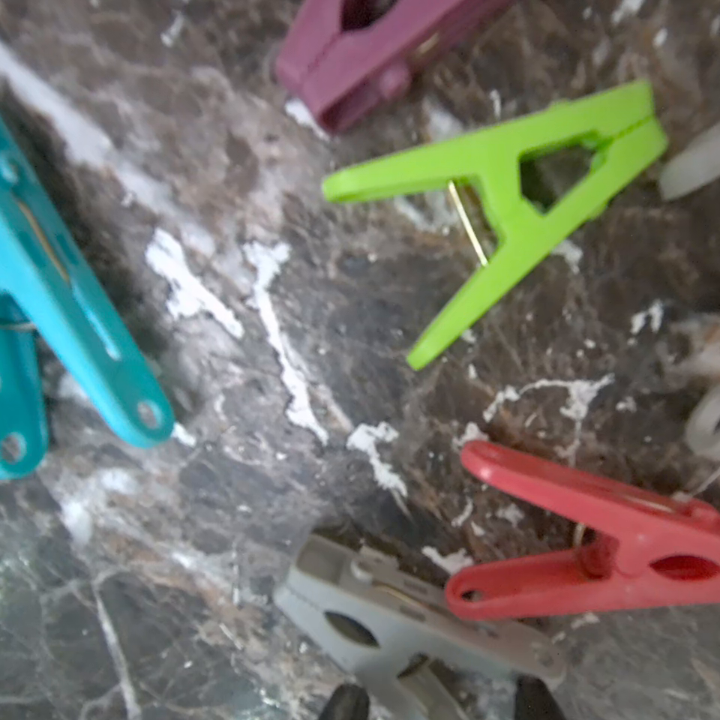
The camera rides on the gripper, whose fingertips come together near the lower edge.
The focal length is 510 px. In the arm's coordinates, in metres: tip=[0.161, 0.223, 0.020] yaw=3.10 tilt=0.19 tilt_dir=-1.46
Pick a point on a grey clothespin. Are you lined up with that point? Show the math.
Grey clothespin: pixel (376, 618)
Going straight down, the gripper lands at: (440, 705)
Gap right in the picture ≈ -0.012 m
Gap up in the picture ≈ 0.019 m
Picture right, in the arm's axes = (cos(yaw), sin(yaw)) = (cos(3.10), sin(3.10)) = (-0.999, 0.042)
Picture up, in the arm's axes = (-sin(yaw), cos(yaw)) = (-0.042, -0.999)
Move = gap right × picture right + gap up × picture up = -0.012 × (-0.999, 0.042) + 0.019 × (-0.042, -0.999) = (0.011, -0.019) m
Goal = tip + move = (0.161, 0.223) + (0.011, -0.019) = (0.172, 0.204) m
Distance to move = √(0.011² + (-0.019)²) = 0.022 m
Lined up (within 0.02 m)? 0.022 ≥ 0.02, so no
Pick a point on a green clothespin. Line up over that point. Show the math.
Green clothespin: pixel (612, 124)
Going straight down, the gripper lands at: (440, 705)
Gap right in the picture ≈ 0.023 m
Gap up in the picture ≈ 0.093 m
Picture right, in the arm's axes = (cos(yaw), sin(yaw)) = (cos(3.10), sin(3.10)) = (-0.999, 0.042)
Picture up, in the arm's axes = (-sin(yaw), cos(yaw)) = (-0.042, -0.999)
Move = gap right × picture right + gap up × picture up = 0.023 × (-0.999, 0.042) + 0.093 × (-0.042, -0.999) = (-0.027, -0.092) m
Goal = tip + move = (0.161, 0.223) + (-0.027, -0.092) = (0.134, 0.131) m
Distance to move = √((-0.027)² + (-0.092)²) = 0.096 m
Lined up already (within 0.02 m)? 0.096 ≥ 0.02, so no
